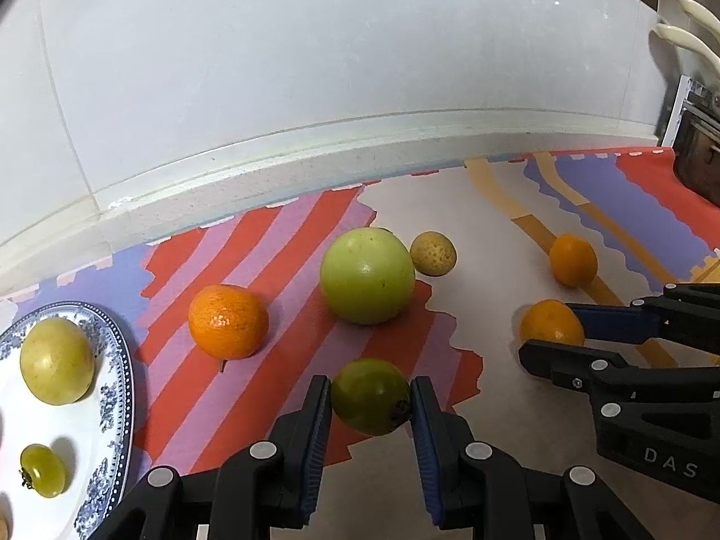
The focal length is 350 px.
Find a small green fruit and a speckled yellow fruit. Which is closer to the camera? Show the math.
Small green fruit: pixel (372, 403), depth ≈ 10.7 cm
Speckled yellow fruit: pixel (432, 252), depth ≈ 19.7 cm
Comparison: 10.7 < 19.7
Closer: small green fruit
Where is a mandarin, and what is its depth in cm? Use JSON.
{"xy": [228, 320], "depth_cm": 15.1}
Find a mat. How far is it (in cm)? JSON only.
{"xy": [383, 517], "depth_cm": 11.9}
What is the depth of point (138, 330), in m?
0.18
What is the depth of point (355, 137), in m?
0.25
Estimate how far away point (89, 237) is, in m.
0.20
